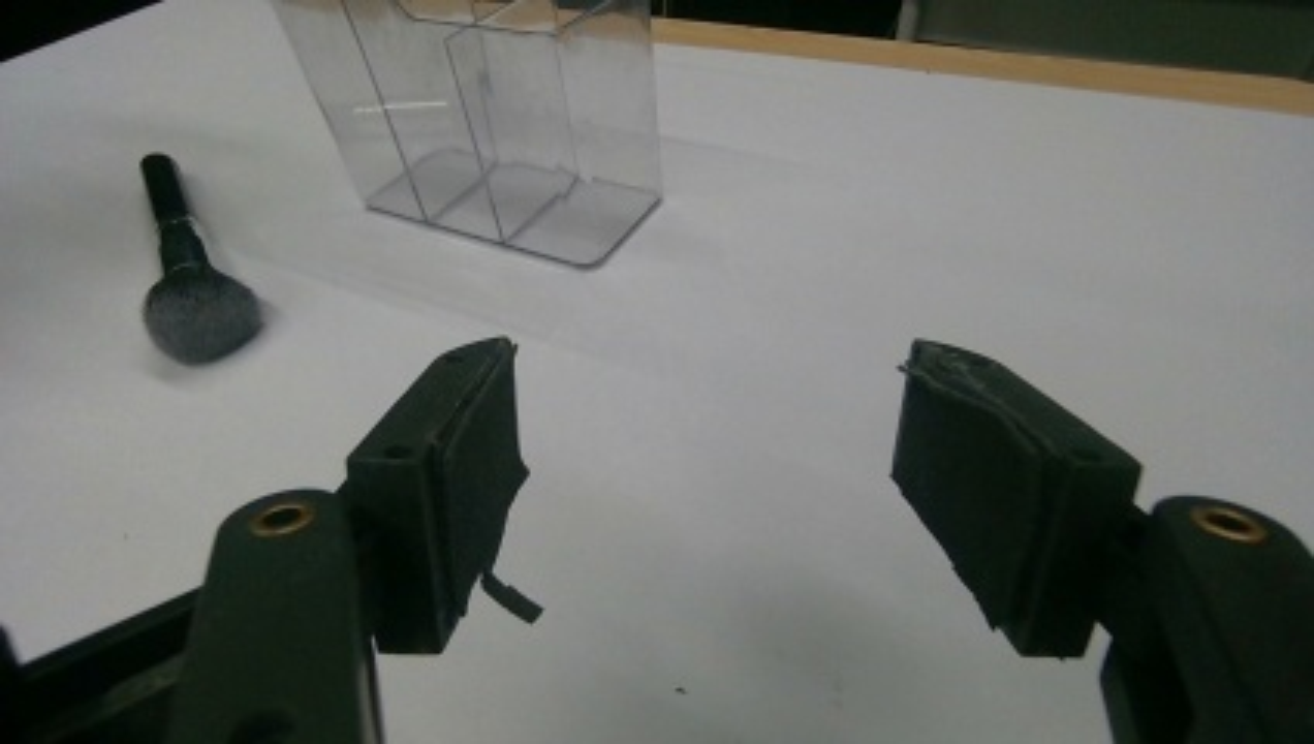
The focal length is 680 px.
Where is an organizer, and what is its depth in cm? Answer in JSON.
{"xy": [497, 125], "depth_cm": 22.4}
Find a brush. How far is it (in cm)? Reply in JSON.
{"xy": [187, 286], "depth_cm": 23.1}
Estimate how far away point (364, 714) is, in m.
0.047
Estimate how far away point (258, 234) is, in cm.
29.2
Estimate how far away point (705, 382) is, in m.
0.214
